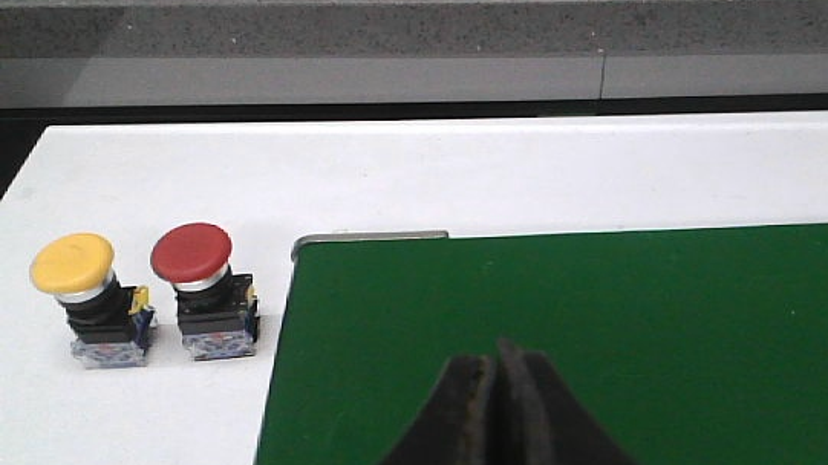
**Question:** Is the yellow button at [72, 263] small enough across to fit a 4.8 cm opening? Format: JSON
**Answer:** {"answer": true}

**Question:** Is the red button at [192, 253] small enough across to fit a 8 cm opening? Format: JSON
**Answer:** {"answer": true}

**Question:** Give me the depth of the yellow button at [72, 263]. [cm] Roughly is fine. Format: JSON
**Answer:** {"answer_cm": 37}

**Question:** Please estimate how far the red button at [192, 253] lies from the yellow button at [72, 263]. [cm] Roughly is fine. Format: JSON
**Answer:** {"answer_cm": 6}

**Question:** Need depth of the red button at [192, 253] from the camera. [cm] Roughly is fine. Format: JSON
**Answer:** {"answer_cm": 37}

